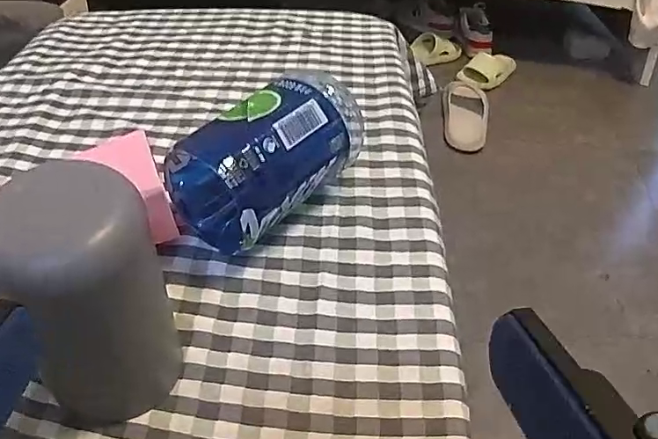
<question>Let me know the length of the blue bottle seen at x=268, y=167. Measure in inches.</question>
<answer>4.9 inches</answer>
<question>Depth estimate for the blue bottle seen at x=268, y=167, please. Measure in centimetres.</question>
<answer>28.2 centimetres</answer>
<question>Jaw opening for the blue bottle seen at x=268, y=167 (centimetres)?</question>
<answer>6.6 centimetres</answer>
